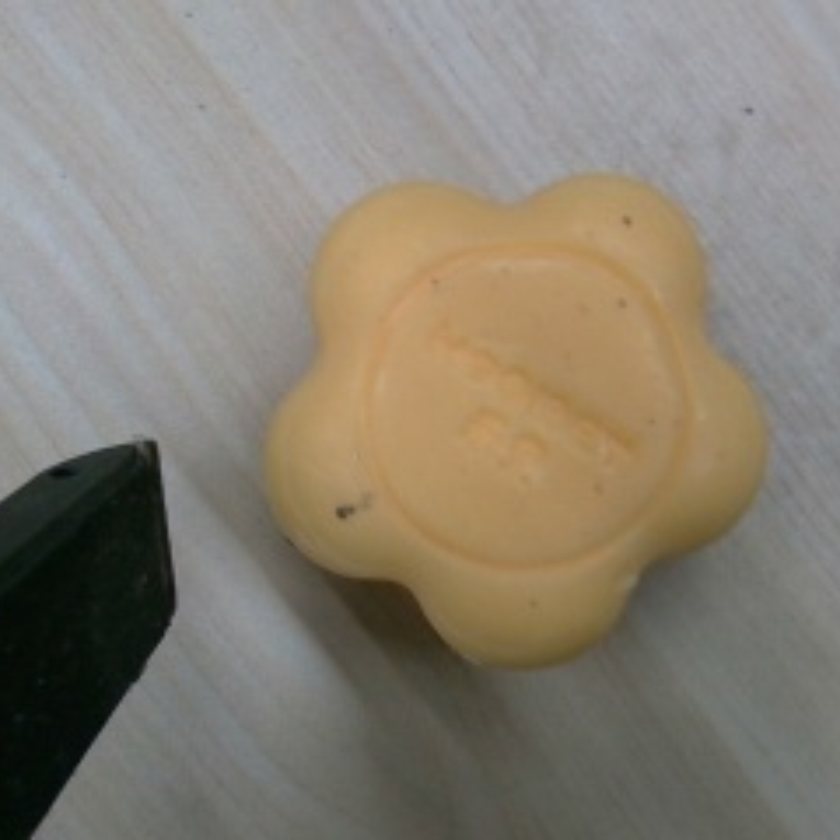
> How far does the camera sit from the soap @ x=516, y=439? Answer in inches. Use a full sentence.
Seen from the camera, the soap @ x=516, y=439 lies at a depth of 3.5 inches.
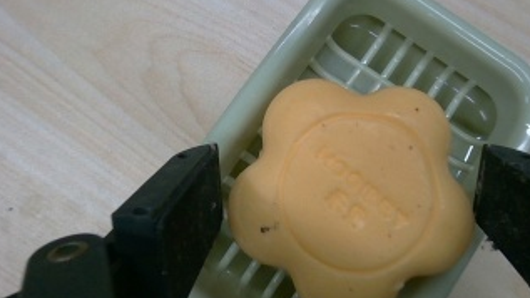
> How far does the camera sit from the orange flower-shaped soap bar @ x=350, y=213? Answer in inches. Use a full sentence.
Seen from the camera, the orange flower-shaped soap bar @ x=350, y=213 lies at a depth of 3.0 inches.
